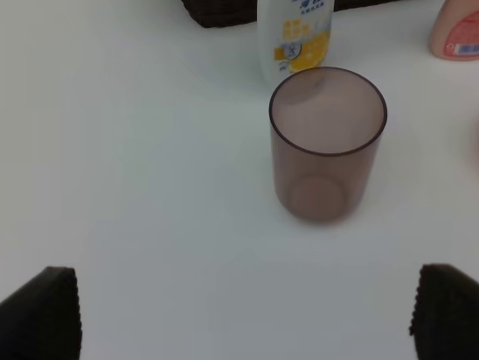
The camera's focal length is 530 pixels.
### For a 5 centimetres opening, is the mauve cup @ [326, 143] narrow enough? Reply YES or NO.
NO

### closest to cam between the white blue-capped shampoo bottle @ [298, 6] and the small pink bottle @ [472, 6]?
That would be the white blue-capped shampoo bottle.

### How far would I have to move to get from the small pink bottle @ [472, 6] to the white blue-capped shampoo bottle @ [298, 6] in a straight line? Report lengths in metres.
It's about 0.160 metres.

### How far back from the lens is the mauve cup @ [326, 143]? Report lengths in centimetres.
Somewhere near 36.9 centimetres.

